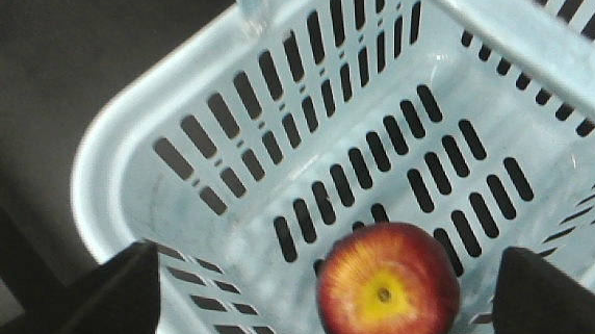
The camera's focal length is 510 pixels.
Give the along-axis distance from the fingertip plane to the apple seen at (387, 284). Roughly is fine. 5in
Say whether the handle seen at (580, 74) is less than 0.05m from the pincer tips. no
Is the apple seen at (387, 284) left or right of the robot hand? right
